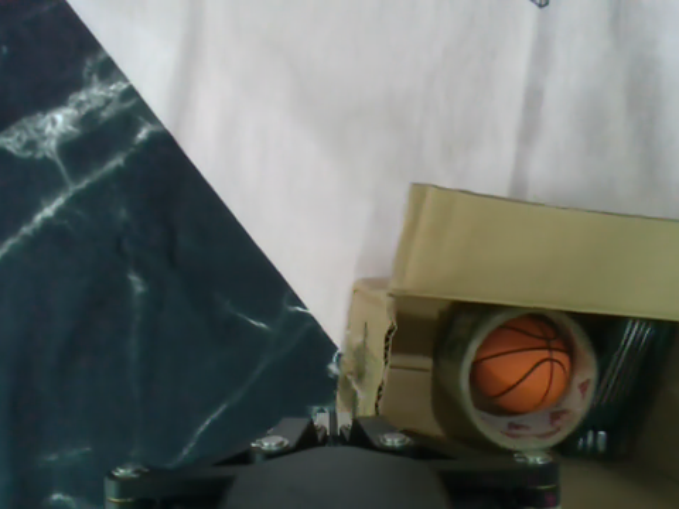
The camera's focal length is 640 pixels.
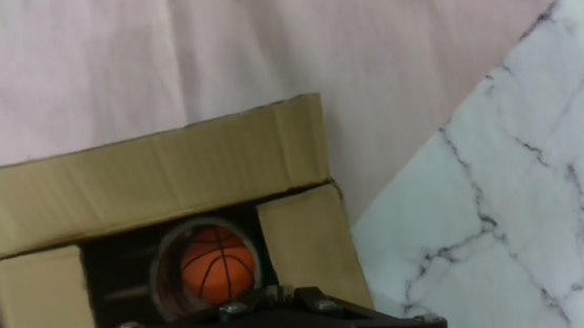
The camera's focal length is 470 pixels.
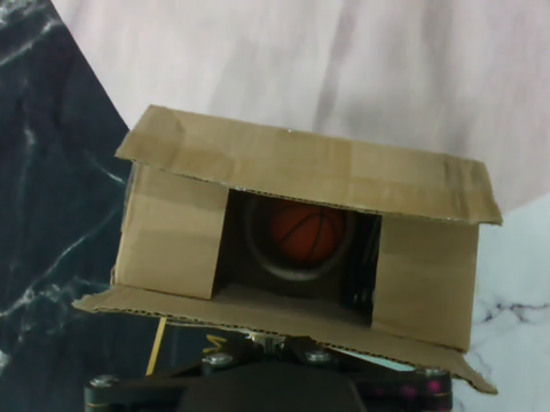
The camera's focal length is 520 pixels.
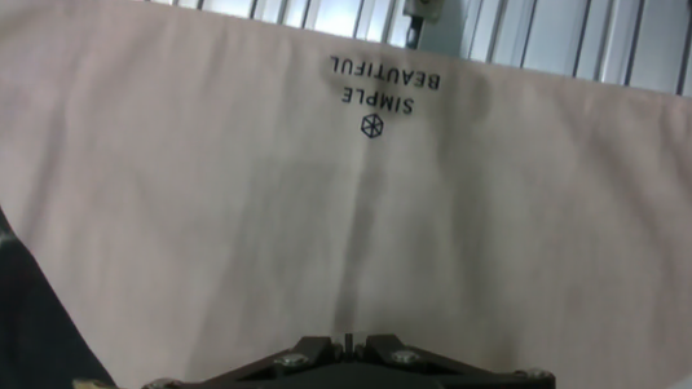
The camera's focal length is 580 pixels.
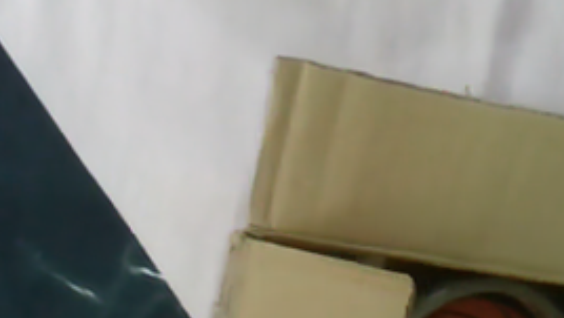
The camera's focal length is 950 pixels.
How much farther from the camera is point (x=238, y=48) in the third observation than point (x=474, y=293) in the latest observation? 91 millimetres
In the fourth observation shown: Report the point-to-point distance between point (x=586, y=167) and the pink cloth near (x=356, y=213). ~169 millimetres
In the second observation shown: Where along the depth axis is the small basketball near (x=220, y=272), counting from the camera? ~350 millimetres
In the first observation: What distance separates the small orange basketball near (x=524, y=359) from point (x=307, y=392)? ~146 millimetres
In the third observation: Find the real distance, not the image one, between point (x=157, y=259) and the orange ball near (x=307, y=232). ~123 millimetres
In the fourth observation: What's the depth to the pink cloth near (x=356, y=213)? ~419 millimetres
